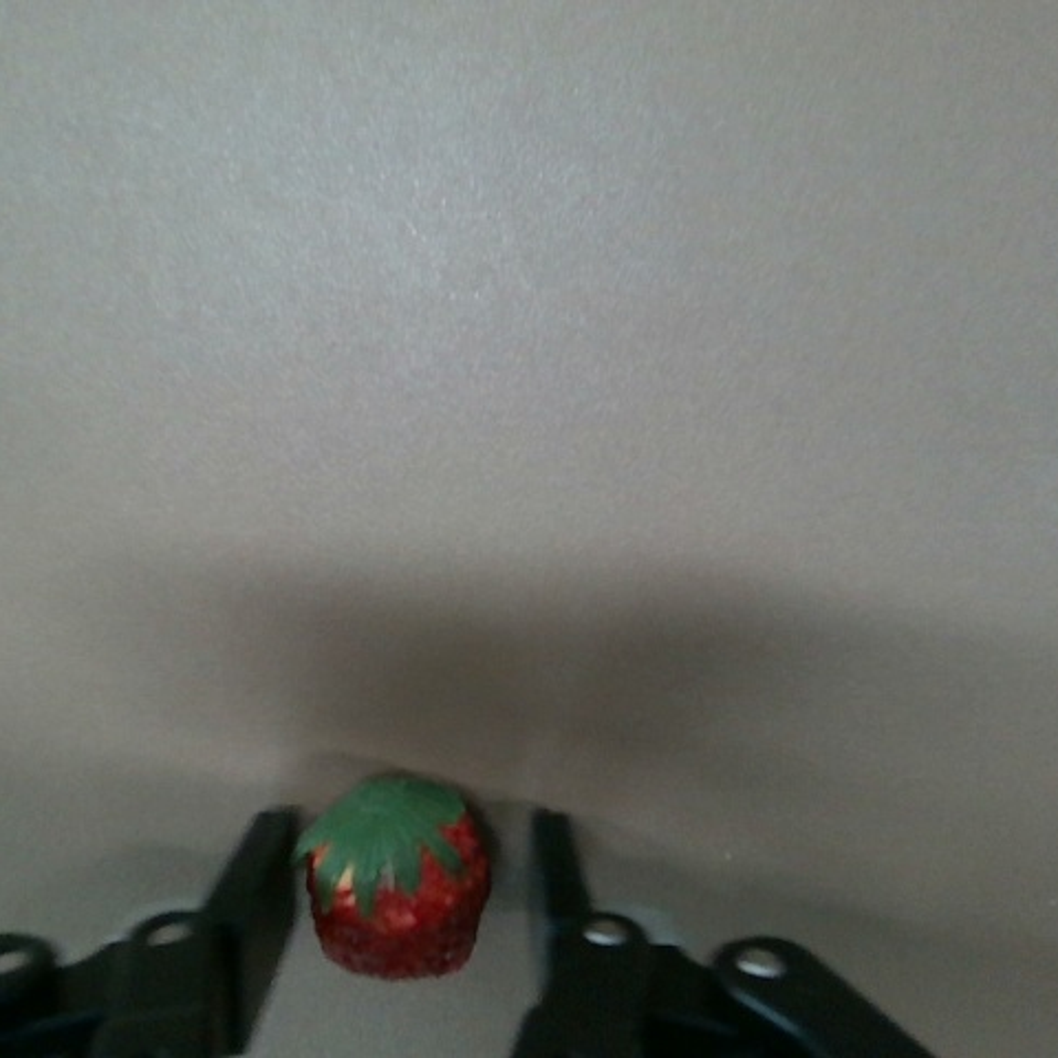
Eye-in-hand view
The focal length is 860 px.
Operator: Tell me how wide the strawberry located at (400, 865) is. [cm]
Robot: Maybe 3.0 centimetres.
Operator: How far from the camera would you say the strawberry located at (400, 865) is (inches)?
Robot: The camera is 5.4 inches from the strawberry located at (400, 865).
